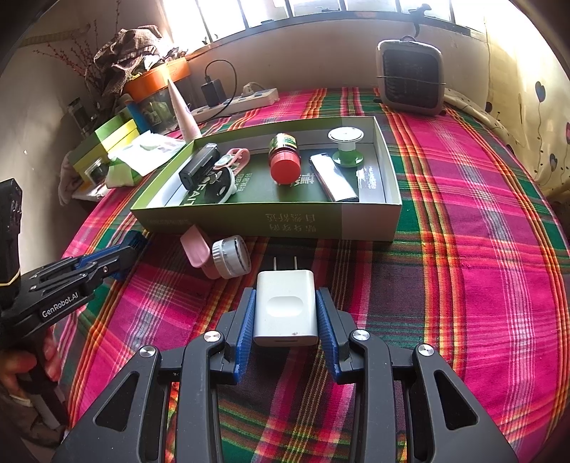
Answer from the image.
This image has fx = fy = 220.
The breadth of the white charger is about 0.030 m.
